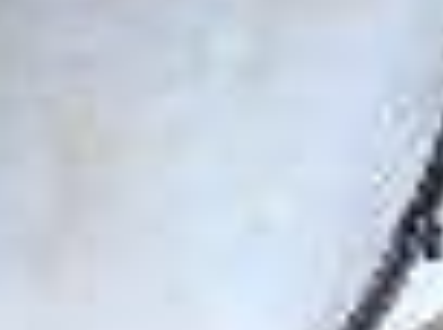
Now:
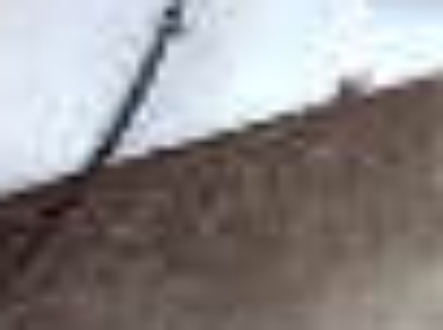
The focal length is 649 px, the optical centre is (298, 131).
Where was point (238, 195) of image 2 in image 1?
hidden
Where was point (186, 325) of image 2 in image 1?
out of view
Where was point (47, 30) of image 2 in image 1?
[200, 292]
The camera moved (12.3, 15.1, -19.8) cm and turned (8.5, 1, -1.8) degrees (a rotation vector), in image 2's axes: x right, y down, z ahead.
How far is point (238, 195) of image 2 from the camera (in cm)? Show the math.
Same point in image 1: hidden, so can't triangulate
Estimated depth ≈ 113.0 cm
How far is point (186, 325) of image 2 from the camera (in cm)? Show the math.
Same point in image 1: out of view, so can't triangulate
Estimated depth ≈ 113.7 cm
